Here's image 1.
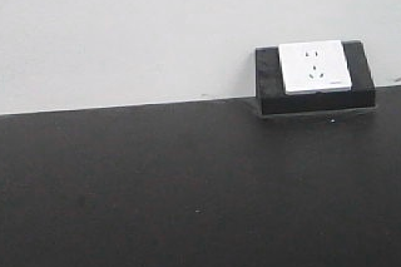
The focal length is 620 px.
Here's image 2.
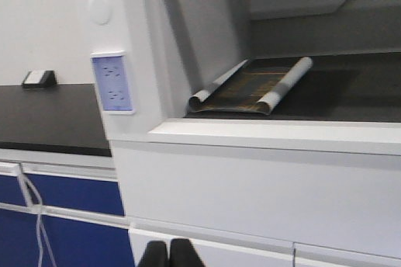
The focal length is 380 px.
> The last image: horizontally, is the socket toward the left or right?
Left
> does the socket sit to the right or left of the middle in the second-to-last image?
Right
